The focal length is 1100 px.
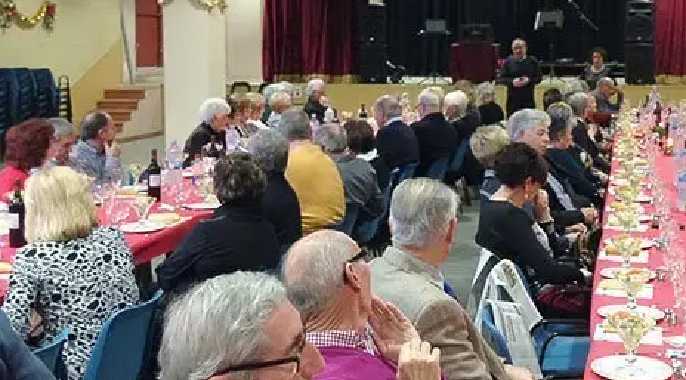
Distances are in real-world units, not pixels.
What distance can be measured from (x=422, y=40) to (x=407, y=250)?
17.9 m

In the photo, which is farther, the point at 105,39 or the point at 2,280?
the point at 105,39

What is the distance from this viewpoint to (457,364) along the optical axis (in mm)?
2875

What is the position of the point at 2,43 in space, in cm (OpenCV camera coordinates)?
(-505, -217, 1678)

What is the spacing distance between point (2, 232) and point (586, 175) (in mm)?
4554

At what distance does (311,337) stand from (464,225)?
8095 millimetres

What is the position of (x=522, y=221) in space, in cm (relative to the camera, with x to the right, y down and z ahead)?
(77, 13, 471)

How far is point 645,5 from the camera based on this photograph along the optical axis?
17519 millimetres

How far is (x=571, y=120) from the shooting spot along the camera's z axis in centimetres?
798

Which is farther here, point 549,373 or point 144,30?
point 144,30

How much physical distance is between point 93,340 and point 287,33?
16.5 m

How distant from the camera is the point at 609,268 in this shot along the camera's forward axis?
14.4 feet

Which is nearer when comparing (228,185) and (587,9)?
(228,185)

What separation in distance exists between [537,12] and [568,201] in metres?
14.3

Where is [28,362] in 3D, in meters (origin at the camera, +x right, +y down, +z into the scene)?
(-0.86, 0.47, 3.06)

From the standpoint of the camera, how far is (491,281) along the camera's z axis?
397 cm

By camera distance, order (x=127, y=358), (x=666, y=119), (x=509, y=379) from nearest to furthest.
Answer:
(x=509, y=379)
(x=127, y=358)
(x=666, y=119)

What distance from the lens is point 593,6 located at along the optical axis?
20.7 meters

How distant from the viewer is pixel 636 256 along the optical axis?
15.4 ft

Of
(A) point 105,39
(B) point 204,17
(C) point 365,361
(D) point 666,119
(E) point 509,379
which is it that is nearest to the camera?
(C) point 365,361

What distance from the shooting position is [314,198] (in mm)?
6500

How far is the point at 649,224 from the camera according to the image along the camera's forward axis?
563cm

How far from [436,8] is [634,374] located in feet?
61.2
